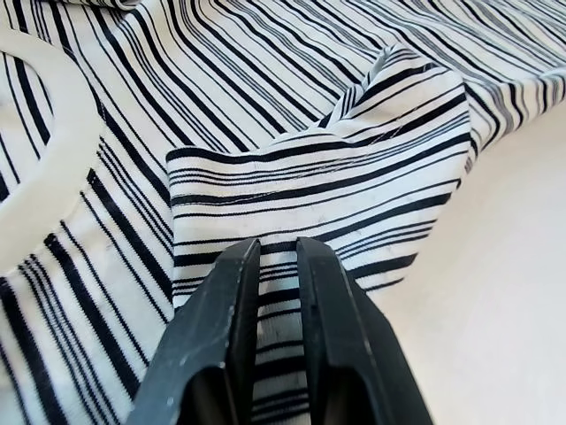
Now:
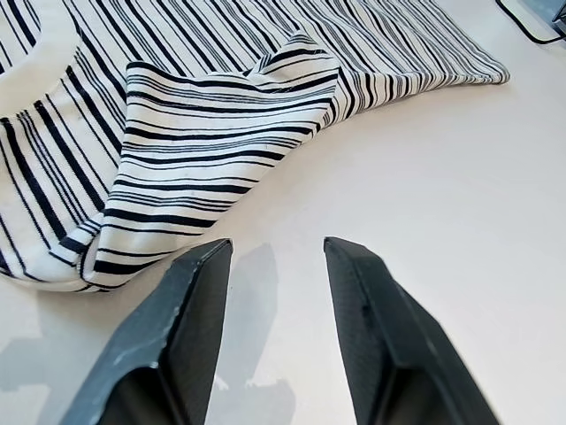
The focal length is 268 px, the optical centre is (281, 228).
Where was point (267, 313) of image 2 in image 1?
out of view
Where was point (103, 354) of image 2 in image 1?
on the gripper
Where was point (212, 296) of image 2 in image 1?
on the gripper
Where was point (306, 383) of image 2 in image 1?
out of view
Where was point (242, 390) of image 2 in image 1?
out of view
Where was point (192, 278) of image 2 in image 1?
on the gripper
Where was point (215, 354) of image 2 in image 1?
on the gripper
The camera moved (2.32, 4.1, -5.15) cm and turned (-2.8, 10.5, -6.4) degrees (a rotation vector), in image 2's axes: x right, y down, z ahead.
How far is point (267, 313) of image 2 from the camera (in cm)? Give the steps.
In image 1: out of view, so can't triangulate
Depth by eye ≈ 12.9 cm
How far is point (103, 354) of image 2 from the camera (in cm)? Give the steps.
In image 1: it moves with the camera, so can't triangulate
Depth by eye ≈ 5.5 cm
